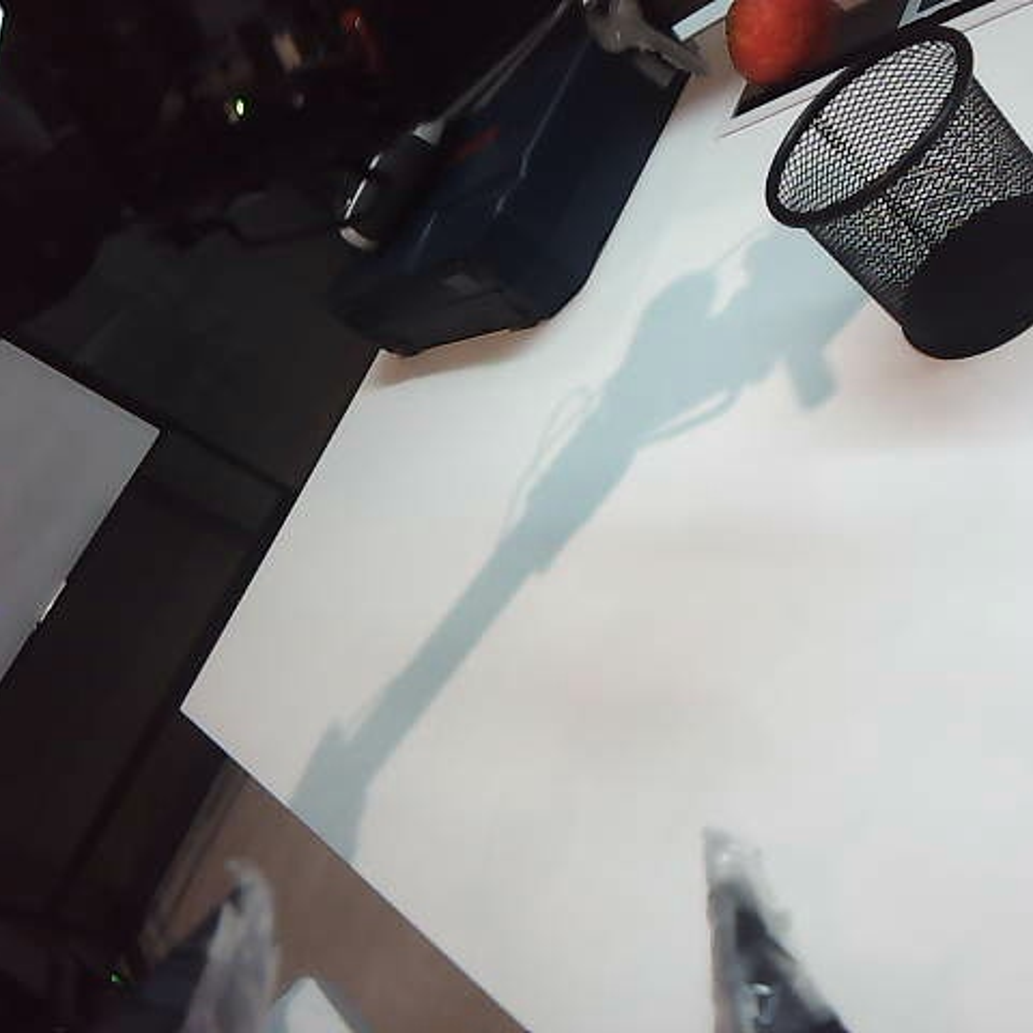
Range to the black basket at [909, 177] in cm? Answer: 35.4
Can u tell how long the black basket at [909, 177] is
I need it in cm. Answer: 12.9
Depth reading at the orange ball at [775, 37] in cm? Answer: 64.9
